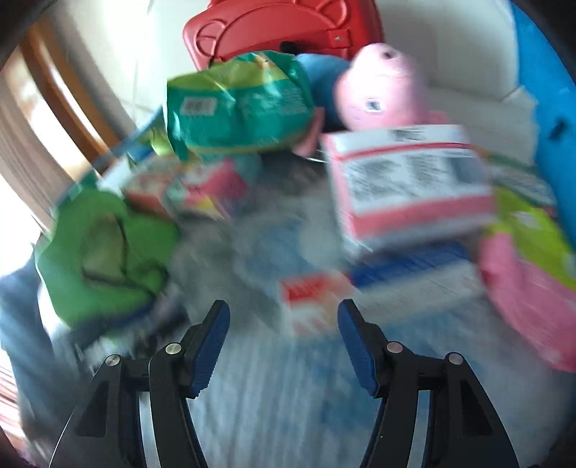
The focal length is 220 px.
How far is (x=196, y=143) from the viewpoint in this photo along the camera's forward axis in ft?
0.587

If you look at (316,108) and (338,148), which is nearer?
(338,148)

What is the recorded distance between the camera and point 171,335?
6.62 inches

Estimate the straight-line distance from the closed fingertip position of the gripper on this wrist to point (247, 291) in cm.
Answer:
5.2

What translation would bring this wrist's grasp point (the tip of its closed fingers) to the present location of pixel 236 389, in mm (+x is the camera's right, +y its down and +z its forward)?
(-34, 66, 2)

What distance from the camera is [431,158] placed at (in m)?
0.105

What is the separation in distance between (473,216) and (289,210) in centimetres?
15.3

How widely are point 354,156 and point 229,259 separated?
0.134 metres

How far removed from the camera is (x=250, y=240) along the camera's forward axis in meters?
0.198

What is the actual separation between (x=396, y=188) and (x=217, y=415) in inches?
7.54

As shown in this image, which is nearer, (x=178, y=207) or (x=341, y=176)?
(x=341, y=176)

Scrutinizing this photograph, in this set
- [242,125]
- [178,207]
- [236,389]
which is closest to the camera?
[236,389]

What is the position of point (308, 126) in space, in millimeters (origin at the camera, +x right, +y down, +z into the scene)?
(23, -111, 186)

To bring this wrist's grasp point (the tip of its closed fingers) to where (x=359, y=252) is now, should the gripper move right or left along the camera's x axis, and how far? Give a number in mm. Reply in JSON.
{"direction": "right", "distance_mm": 43}

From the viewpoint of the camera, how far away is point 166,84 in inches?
5.47

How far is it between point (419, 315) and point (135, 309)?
25.1 cm

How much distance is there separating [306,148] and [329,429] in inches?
9.12

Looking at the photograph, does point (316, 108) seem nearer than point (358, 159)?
No

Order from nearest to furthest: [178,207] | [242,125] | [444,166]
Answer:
[444,166] < [242,125] < [178,207]

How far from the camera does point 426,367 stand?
6.1cm

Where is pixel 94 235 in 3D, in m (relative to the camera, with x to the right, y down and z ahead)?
(-0.243, -0.012, 0.208)

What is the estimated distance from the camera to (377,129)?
0.117m

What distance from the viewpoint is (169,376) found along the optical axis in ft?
0.190

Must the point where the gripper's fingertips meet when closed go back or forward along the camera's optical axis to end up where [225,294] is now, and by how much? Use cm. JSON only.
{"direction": "forward", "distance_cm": 4.7}

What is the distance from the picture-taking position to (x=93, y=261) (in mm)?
198

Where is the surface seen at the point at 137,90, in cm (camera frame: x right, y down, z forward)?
(-45.0, -47.8, 44.1)

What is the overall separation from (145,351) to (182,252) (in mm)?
111
